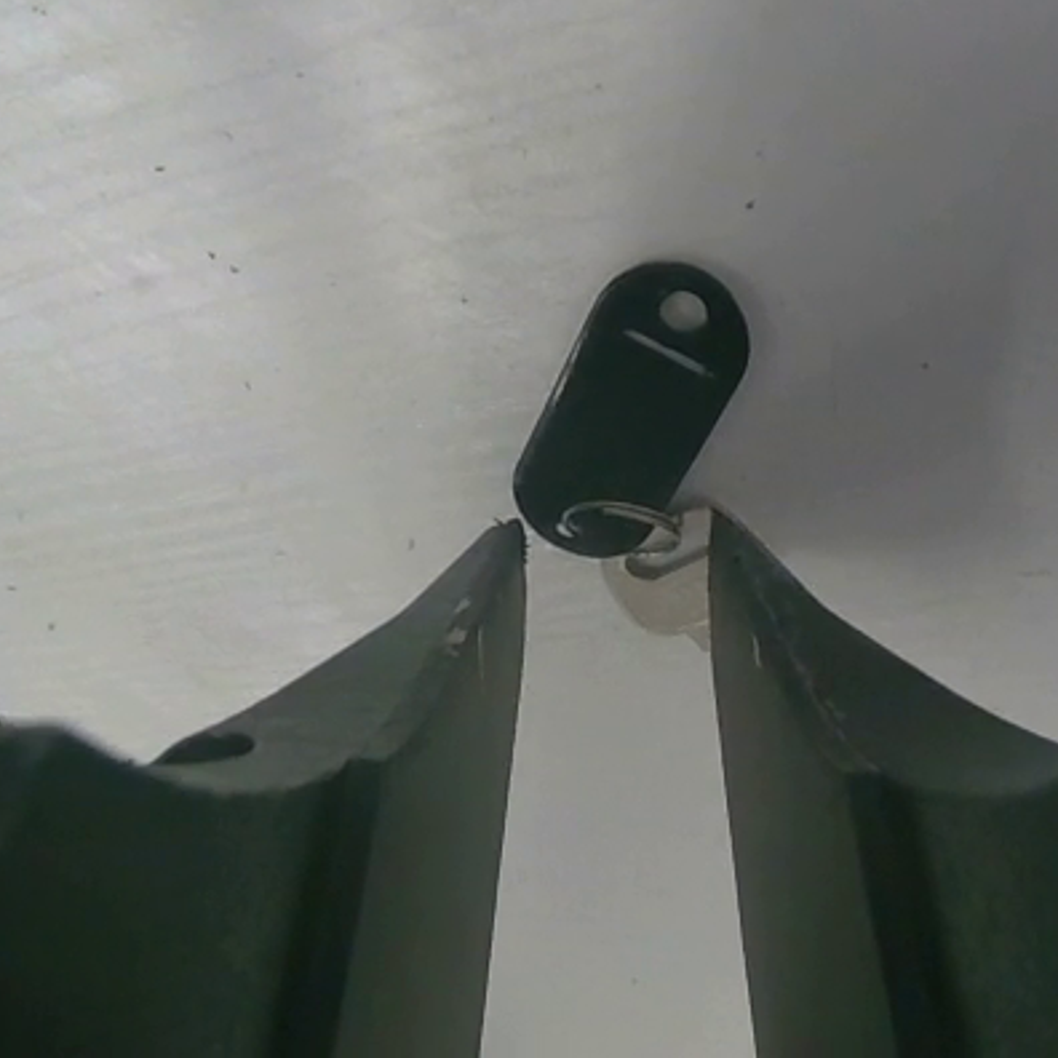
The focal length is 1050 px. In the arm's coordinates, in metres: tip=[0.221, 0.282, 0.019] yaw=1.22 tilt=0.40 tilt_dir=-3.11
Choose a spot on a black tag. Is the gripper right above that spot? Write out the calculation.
Black tag: at (653, 375)
Where the gripper would land: (618, 537)
Error right in the image ≈ 0.005 m
Error up in the image ≈ 0.027 m
Image right, in the arm's axes = (cos(yaw), sin(yaw)) = (cos(1.22), sin(1.22)) = (0.344, 0.939)
Image up, in the arm's axes = (-sin(yaw), cos(yaw)) = (-0.939, 0.344)
Move = error right × image right + error up × image up = 0.005 × (0.344, 0.939) + 0.027 × (-0.939, 0.344) = (-0.024, 0.014) m
New position = tip + move = (0.221, 0.282) + (-0.024, 0.014) = (0.197, 0.296) m
Length of the move = √((-0.024)² + 0.014²) = 0.028 m
Lined up (within 0.02 m)? 0.028 ≥ 0.02, so no
